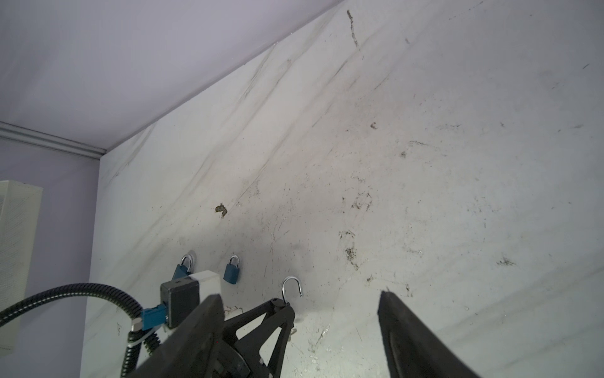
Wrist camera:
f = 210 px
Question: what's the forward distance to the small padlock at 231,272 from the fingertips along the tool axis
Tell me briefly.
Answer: Something like 19.6 cm.

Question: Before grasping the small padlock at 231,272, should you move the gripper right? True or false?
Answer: false

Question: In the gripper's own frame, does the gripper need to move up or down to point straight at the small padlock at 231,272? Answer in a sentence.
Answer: Move the gripper down.

